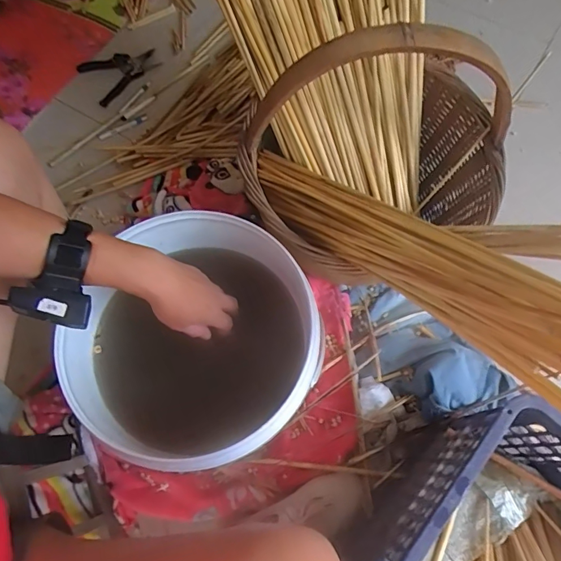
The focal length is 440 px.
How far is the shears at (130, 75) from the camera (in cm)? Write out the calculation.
Edge pixels: (99, 105), (161, 63)
Real size across the line of sight ≈ 18.7 cm
Size in pixels = √((161 − 99)² + (105 − 63)²) = 75 px
Depth = focal length × real size ÷ size in pixels = 440 × 18.7 ÷ 75 = 109.7 cm
